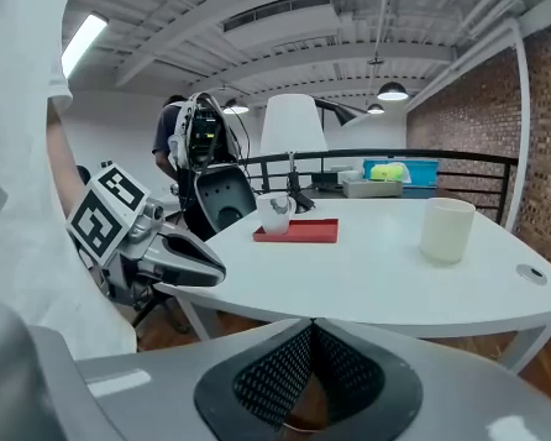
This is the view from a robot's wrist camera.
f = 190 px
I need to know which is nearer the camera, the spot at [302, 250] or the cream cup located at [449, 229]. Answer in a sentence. Checking the spot at [302, 250] against the cream cup located at [449, 229], the one with less depth is the cream cup located at [449, 229].
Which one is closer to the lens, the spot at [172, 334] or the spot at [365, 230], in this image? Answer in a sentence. Of the spot at [172, 334] and the spot at [365, 230], the camera is closer to the spot at [365, 230].
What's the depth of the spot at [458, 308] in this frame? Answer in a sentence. The spot at [458, 308] lies at roughly 149 mm from the camera.
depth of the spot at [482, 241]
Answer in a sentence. The spot at [482, 241] has a depth from the camera of 256 mm.
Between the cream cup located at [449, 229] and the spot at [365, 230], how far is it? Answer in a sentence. Taking depth into account, the spot at [365, 230] and the cream cup located at [449, 229] are 203 mm apart.
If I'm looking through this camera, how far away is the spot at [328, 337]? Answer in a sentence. From the lens, the spot at [328, 337] is about 82 mm away.
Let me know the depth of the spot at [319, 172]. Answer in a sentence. Seen from the camera, the spot at [319, 172] lies at a depth of 1239 mm.
